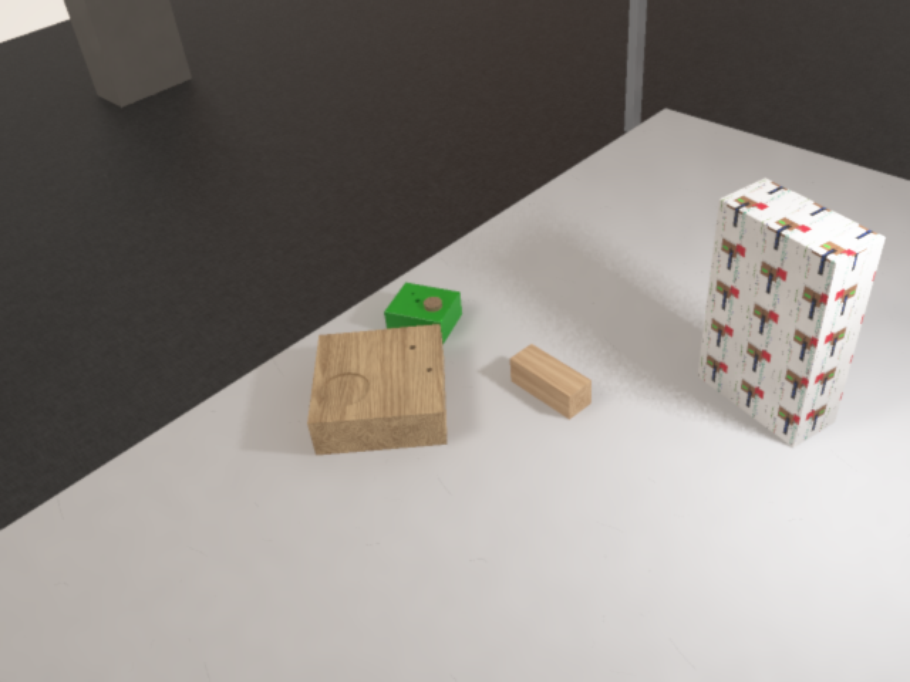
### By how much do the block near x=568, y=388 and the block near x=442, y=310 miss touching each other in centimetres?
10.9

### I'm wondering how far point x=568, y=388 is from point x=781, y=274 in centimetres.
25.3

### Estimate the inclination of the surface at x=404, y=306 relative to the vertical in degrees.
90

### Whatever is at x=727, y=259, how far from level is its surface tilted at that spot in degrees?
90

